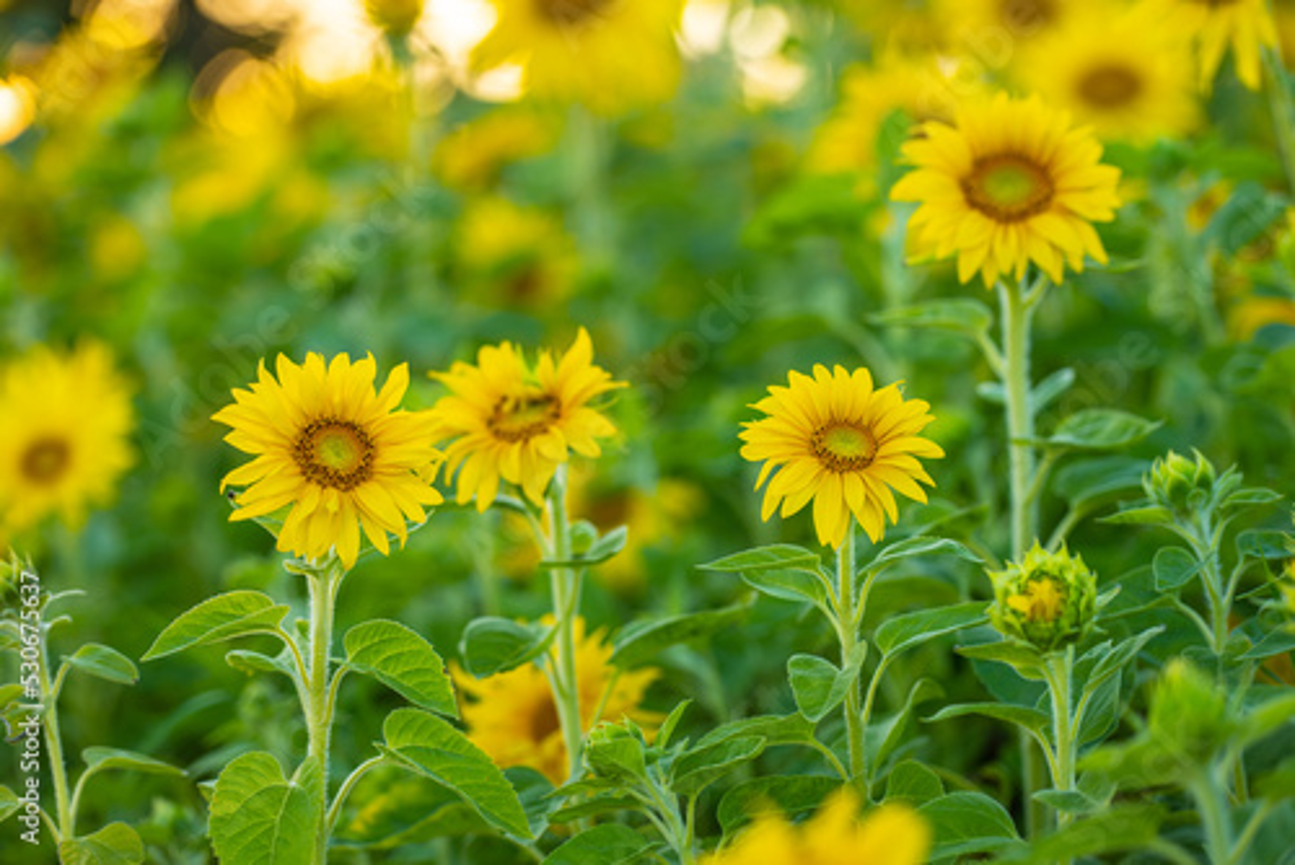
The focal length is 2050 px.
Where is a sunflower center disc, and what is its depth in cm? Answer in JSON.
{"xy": [1008, 187], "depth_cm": 135.1}
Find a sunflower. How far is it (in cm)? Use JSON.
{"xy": [1008, 190], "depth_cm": 134.9}
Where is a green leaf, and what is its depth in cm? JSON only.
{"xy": [454, 765], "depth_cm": 118.8}
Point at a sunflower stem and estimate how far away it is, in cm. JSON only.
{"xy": [1024, 477], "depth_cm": 138.5}
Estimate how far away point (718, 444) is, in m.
1.719
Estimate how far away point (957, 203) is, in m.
1.346
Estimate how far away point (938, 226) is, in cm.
134.4
